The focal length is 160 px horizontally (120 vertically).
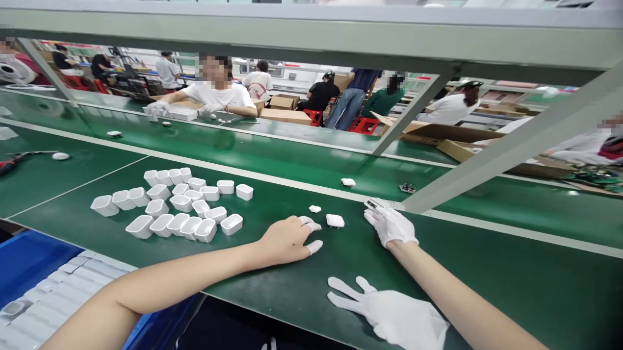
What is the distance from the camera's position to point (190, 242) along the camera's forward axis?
0.258 m

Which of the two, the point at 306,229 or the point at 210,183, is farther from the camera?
the point at 210,183

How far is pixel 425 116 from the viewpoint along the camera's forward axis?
10.470ft

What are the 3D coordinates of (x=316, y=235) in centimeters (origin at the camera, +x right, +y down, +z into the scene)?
(0.5, 17.9, 36.4)

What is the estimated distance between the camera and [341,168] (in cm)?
72.3

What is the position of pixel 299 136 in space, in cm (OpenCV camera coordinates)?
(-7.6, -27.6, 86.2)

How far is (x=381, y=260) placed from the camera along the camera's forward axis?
1.225 ft

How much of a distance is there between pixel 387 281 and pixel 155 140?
100.4cm

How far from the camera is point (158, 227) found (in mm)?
217

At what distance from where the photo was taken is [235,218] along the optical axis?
0.289 m

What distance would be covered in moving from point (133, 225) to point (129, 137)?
2.166ft

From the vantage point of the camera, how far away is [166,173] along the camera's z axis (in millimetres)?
331

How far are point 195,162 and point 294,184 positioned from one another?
1.092 feet

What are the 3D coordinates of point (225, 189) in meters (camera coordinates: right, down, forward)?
(-0.230, 0.054, 0.370)

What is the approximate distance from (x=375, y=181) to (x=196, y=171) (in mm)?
646

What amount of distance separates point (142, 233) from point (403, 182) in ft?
2.658

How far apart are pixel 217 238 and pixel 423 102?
0.910 metres

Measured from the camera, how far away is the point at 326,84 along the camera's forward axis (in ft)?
8.444

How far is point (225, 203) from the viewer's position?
0.365 m
